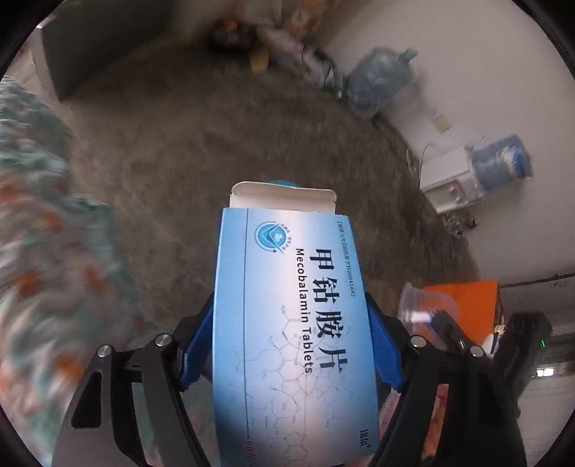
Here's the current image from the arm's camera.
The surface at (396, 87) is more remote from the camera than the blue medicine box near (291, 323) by 70.4 cm.
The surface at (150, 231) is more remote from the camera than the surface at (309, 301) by 41.1 cm.
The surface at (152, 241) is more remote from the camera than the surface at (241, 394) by 43.8 cm.
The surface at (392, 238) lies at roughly 92.7 cm from the camera.
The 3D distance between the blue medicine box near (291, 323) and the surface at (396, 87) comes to 118.9 cm.
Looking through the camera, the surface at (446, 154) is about 103.8 cm away.
